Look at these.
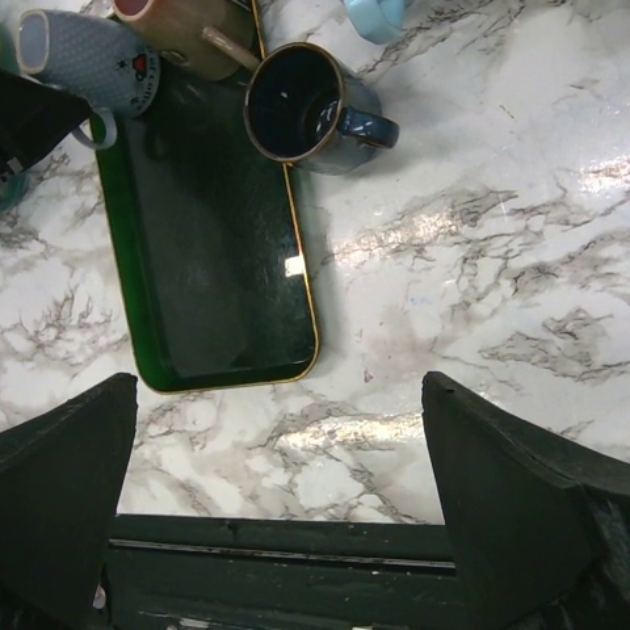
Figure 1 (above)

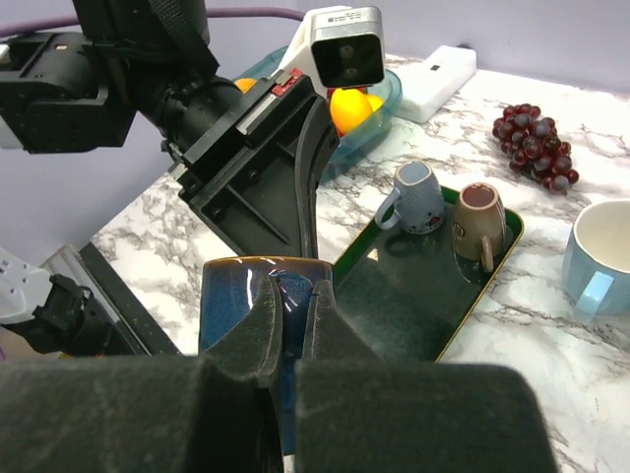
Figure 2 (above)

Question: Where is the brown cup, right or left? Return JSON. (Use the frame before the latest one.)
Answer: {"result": "left"}

